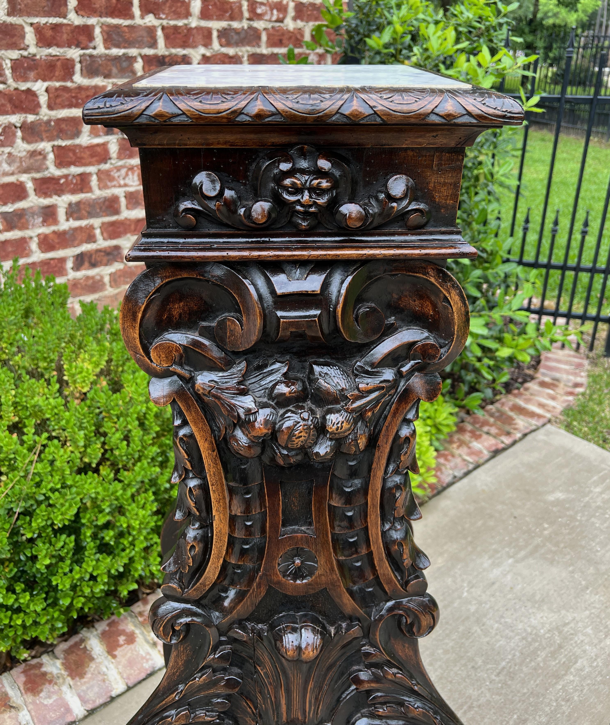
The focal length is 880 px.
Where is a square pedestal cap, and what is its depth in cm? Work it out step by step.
Position in the image: (300, 98)
Edge pixels: (93, 98), (521, 109)
Apparent span = sqrt((521 - 93)^2 + (109 - 98)^2) = 428 px
Real span ≈ 33.0 cm
Depth = focal length * real span / apparent span = 880 * 33.0 / 428 = 67.9 cm
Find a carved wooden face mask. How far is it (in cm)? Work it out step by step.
Position in the image: (307, 196)
Edge pixels: (296, 226), (315, 174)
Apparent span = sqrt((315 - 296)^2 + (226 - 174)^2) = 55 px
Real span ≈ 4.5 cm
Depth = focal length * real span / apparent span = 880 * 4.5 / 55 = 72.0 cm
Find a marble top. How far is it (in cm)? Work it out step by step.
Position in the image: (299, 77)
Edge pixels: (136, 82), (470, 86)
Apparent span = sqrt((470 - 136)^2 + (86 - 82)^2) = 334 px
Real span ≈ 30.6 cm
Depth = focal length * real span / apparent span = 880 * 30.6 / 334 = 80.6 cm
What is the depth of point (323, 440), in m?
0.79
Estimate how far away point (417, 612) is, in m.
0.89
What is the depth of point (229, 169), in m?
0.71
